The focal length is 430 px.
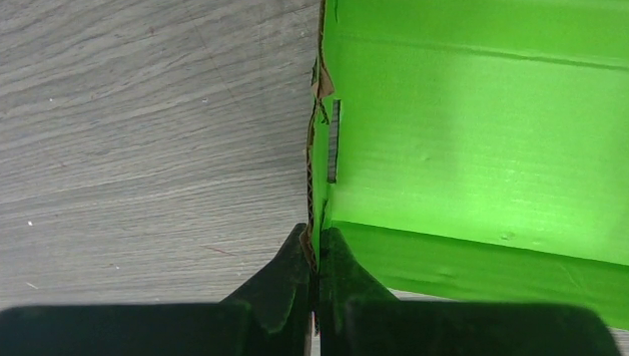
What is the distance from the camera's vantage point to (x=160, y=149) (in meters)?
0.159

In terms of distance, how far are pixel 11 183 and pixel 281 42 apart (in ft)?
0.482

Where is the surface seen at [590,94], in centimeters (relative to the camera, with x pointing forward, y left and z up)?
(11.4, -7.4, 2.2)

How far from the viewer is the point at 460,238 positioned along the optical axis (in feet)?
0.522

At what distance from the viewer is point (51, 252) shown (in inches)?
8.85

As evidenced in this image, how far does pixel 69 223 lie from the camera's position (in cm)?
20.3

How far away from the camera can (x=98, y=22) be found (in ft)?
0.420

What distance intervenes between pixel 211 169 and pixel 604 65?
12.6 centimetres

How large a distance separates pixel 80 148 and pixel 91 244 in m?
0.066

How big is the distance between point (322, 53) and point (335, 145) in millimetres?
34

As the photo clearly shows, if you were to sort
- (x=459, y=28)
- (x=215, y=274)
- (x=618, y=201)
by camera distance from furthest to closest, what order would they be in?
(x=215, y=274)
(x=618, y=201)
(x=459, y=28)

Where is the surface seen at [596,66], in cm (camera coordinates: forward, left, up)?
(10.8, -7.2, 2.8)

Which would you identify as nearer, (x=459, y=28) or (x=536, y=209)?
(x=459, y=28)

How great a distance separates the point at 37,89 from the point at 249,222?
89 mm

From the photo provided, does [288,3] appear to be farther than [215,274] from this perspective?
No

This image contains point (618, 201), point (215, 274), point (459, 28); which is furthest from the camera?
point (215, 274)

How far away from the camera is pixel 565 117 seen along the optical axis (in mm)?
120

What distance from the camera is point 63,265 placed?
0.233m

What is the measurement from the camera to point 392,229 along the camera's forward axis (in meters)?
0.163

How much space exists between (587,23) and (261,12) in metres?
0.081

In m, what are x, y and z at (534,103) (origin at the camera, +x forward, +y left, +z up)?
(0.119, -0.061, 0.021)

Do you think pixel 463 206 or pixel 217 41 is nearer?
pixel 217 41

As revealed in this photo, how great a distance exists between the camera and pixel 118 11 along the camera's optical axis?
12.4cm
